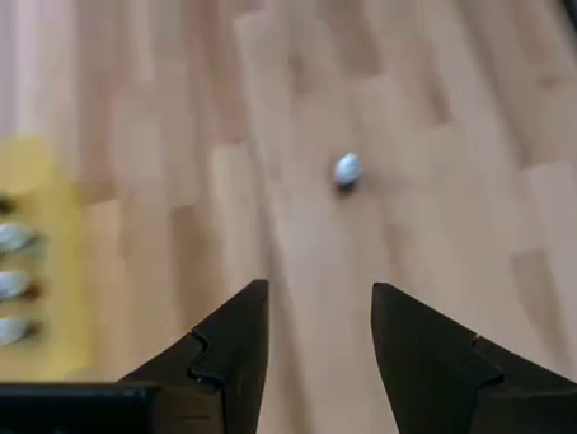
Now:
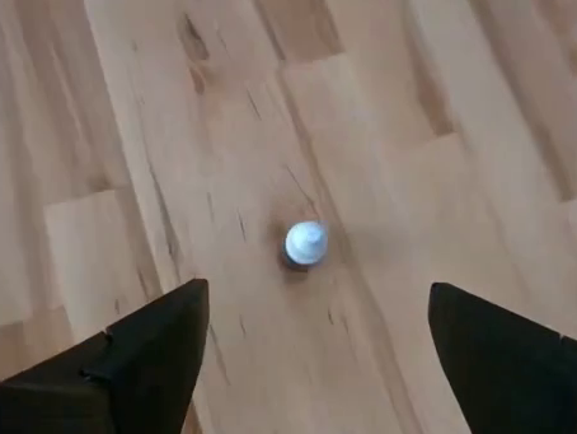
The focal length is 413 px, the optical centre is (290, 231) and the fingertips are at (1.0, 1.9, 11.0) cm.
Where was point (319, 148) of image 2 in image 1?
[363, 129]
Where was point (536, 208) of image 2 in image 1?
[502, 171]
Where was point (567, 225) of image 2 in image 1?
[523, 184]
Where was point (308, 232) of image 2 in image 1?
[348, 160]
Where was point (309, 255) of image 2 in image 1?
[348, 175]
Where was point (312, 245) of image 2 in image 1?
[350, 166]
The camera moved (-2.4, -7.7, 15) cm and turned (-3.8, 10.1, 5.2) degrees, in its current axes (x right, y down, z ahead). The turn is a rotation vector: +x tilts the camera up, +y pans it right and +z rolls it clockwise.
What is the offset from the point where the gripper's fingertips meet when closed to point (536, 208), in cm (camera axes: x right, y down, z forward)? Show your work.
Match in image 1: (502, 171)
Lens distortion: small
With the camera's turn undone = (502, 171) rotated by (3.8, -10.1, -5.2) degrees = (412, 133)
Shift in x = 412 - 536 = -124 px
Pixels from centre = 412 - 290 = 122 px
Depth = (focal length * move right - pixels from centre * move ahead) / shift = (413 * (-2.4) - 122 * 15) / (-124) = (-991.2 - 1830) / (-124) = -2821.2 / (-124) = 22.8 cm
Right of the camera ≈ 13.8 cm
Down from the camera ≈ -1.3 cm
From the fingertips = (right, down, depth) - fingertips = (13.8, -1.3, 22.8) - (1.0, 1.9, 11.0) = (12.8, -3.2, 11.8) cm
If I closed now, would that point be between the fingertips? no
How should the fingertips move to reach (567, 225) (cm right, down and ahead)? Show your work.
Match in image 1: (523, 184)
Lens distortion: small
With the camera's turn undone = (523, 184) rotated by (3.8, -10.1, -5.2) degrees = (431, 144)
Shift in x = 431 - 567 = -136 px
Pixels from centre = 431 - 290 = 141 px
Depth = (focal length * move right - pixels from centre * move ahead) / shift = (413 * (-2.4) - 141 * 15) / (-136) = (-991.2 - 2115) / (-136) = -3106.2 / (-136) = 22.8 cm
Right of the camera ≈ 15.5 cm
Down from the camera ≈ -0.3 cm
From the fingertips = (right, down, depth) - fingertips = (15.5, -0.3, 22.8) - (1.0, 1.9, 11.0) = (14.5, -2.2, 11.8) cm
If I closed now, would that point be between the fingertips? no
